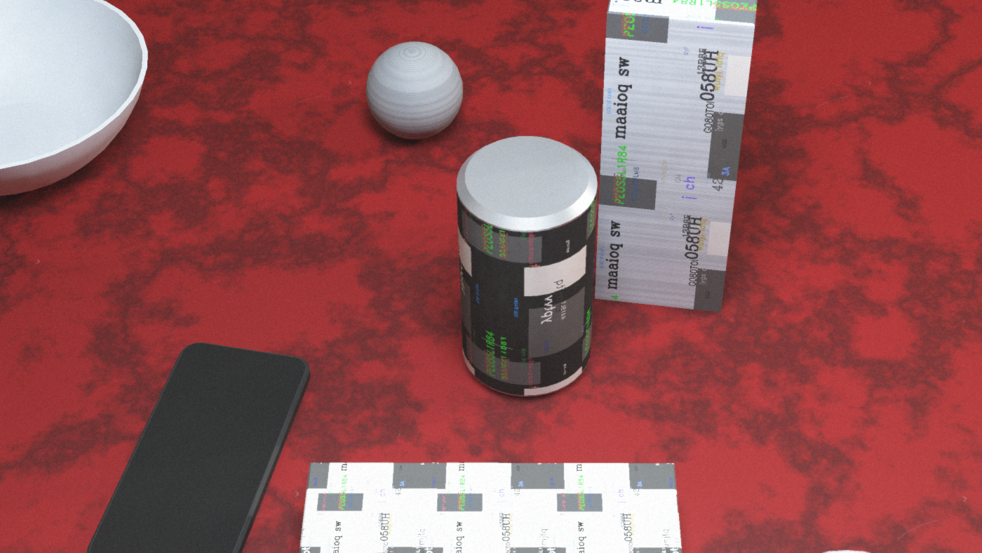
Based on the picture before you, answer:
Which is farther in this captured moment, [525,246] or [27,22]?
[27,22]

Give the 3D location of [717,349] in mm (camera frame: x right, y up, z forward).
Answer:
(117, -38, 863)

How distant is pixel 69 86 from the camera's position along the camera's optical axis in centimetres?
101.2

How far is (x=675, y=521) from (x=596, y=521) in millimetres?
35

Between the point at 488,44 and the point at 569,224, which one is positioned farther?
the point at 488,44

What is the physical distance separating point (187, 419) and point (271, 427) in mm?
43

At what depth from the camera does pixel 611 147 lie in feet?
2.672

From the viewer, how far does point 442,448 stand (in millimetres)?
819

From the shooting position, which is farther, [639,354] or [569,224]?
[639,354]

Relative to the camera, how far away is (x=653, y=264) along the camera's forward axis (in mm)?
865

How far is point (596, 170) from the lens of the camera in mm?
964

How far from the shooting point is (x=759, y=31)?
1.058m

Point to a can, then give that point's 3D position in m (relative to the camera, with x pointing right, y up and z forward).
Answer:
(527, 264), at (0.017, 0.006, 0.771)

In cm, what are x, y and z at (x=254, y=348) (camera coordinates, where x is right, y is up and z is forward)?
(-12.3, -3.7, 86.8)

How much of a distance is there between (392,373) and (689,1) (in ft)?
0.798

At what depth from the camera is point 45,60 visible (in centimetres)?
101.8

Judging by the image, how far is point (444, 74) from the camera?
3.129 feet

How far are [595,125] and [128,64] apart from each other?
0.917 ft

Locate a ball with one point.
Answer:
(414, 90)
